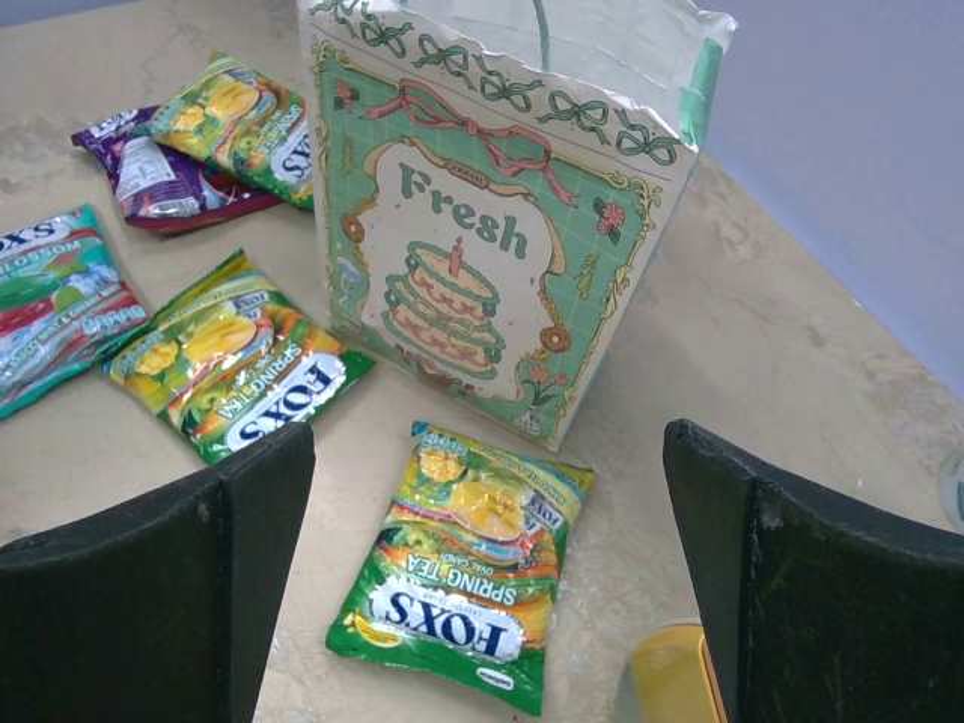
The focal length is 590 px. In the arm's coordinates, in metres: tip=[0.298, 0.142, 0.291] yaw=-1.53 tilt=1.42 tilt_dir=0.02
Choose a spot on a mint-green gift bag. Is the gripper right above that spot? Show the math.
Mint-green gift bag: pixel (497, 271)
Where the gripper would land: (446, 598)
Error right in the image ≈ 0.018 m
Error up in the image ≈ 0.155 m
Image right, in the arm's axes = (cos(yaw), sin(yaw)) = (cos(-1.53), sin(-1.53)) = (0.041, -0.999)
Image up, in the arm's axes = (-sin(yaw), cos(yaw)) = (0.999, 0.041)
Move = error right × image right + error up × image up = 0.018 × (0.041, -0.999) + 0.155 × (0.999, 0.041) = (0.156, -0.012) m
Target = tip + move = (0.298, 0.142) + (0.156, -0.012) = (0.454, 0.130) m
Distance to move = √(0.156² + (-0.012)²) = 0.156 m
Lined up (within 0.02 m)? 0.156 ≥ 0.02, so no
